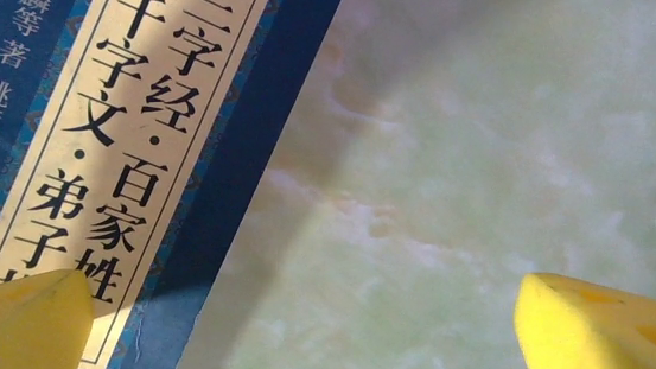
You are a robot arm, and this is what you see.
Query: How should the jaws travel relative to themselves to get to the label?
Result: 1.4 inches to the left / 0.9 inches up / 0.7 inches forward
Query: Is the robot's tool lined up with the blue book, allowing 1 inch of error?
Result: nope
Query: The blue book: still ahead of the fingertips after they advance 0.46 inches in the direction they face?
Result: yep
